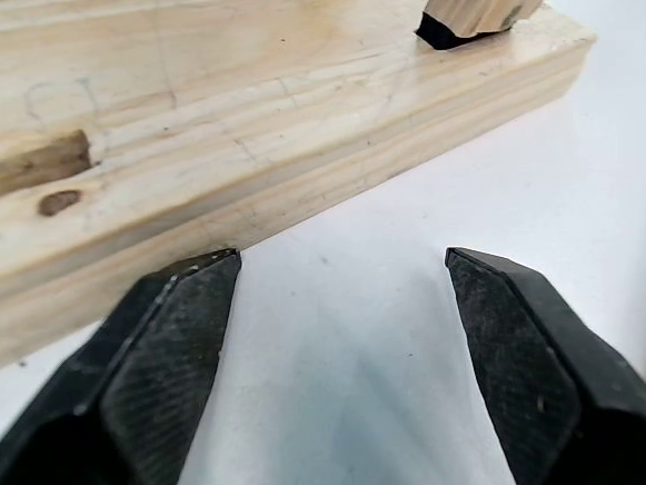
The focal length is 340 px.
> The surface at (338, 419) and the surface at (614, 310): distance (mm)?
approximately 97 mm
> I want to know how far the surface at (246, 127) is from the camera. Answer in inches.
approximately 3.8 in
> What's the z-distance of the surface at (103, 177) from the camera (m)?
approximately 0.083 m
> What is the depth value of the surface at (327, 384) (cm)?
approximately 9.0 cm
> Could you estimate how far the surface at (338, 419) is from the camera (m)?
approximately 0.086 m
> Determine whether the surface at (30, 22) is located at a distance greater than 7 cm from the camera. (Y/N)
Y
